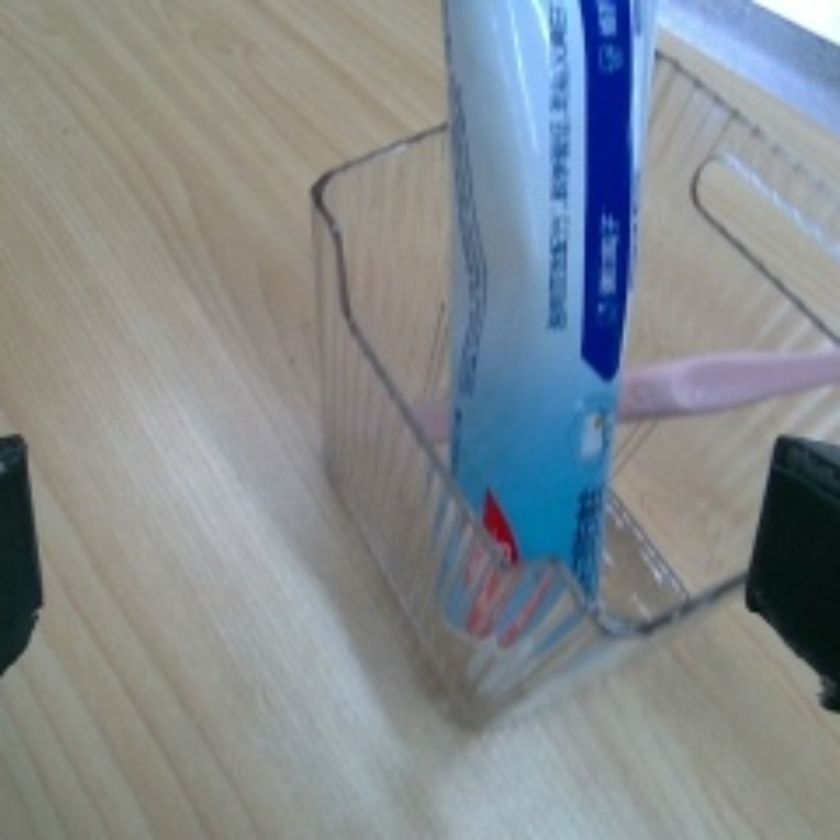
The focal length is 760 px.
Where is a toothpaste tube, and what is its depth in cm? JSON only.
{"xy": [551, 57], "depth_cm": 14.0}
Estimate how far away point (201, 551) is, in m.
0.228
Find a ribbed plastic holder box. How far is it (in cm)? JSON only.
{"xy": [803, 260], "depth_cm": 30.1}
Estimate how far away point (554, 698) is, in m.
0.198
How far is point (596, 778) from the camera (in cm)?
19.7
